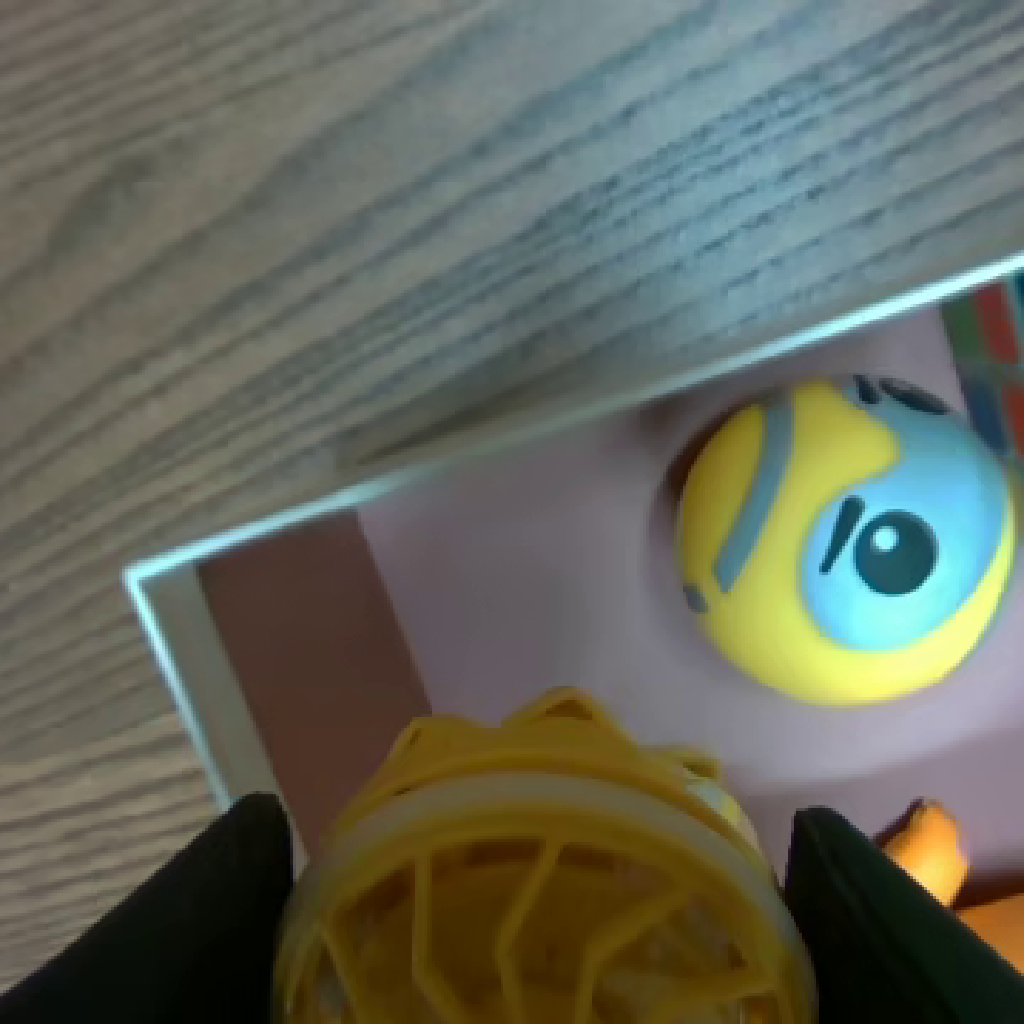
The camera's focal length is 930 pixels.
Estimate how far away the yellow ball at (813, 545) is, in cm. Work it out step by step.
Real size ≈ 5.3 cm
Endpoints: (680, 565), (1012, 517)
Size in the image = √((1012 - 680)² + (565 - 517)²) = 335 px
Distance = focal length · real size / size in the image = 930 · 5.3 / 335 = 14.7 cm
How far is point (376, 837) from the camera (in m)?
0.080
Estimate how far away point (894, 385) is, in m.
0.153
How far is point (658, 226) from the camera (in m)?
0.190
